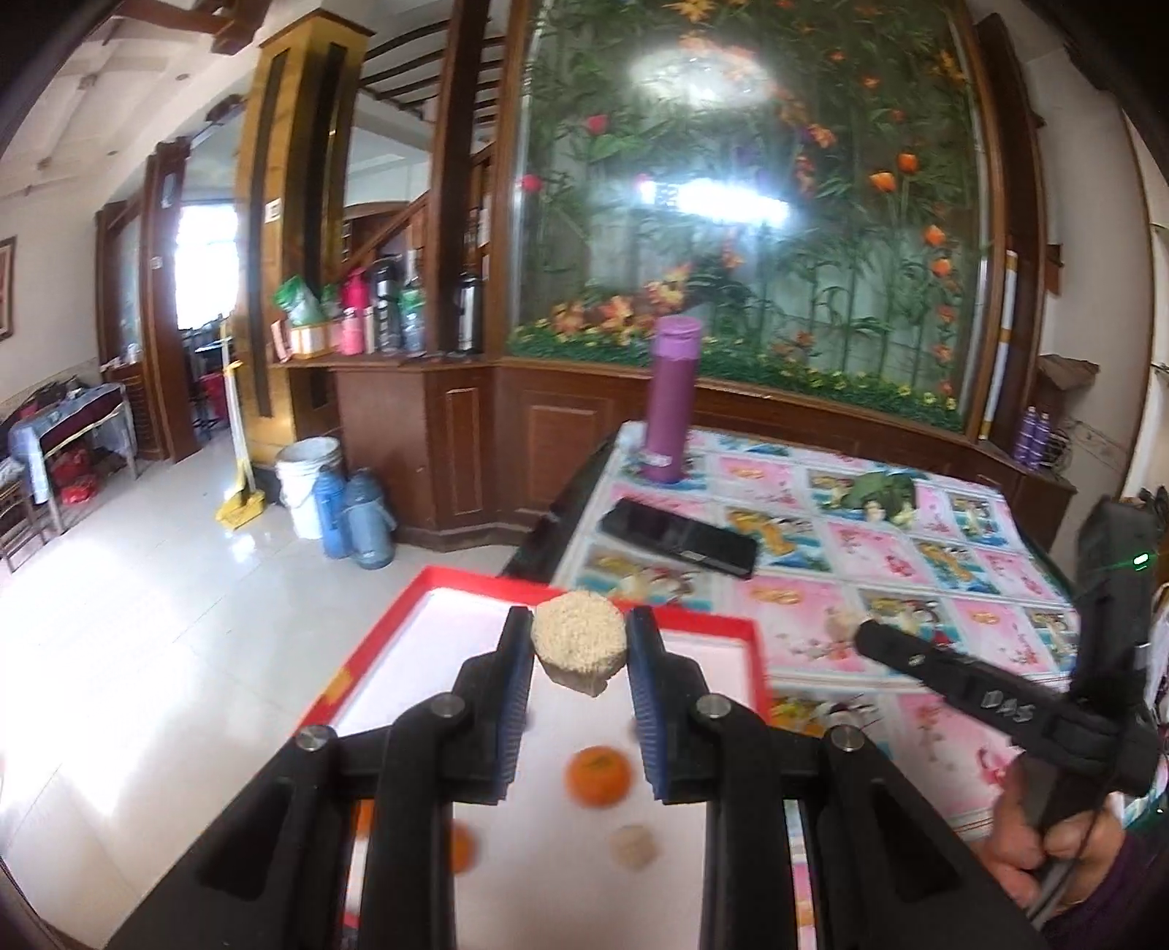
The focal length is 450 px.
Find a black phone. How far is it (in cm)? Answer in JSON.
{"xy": [663, 532], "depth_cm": 46.9}
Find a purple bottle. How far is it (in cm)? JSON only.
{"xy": [676, 348], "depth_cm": 52.8}
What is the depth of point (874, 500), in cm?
55.8
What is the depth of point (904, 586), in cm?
41.0
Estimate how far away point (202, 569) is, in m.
1.43
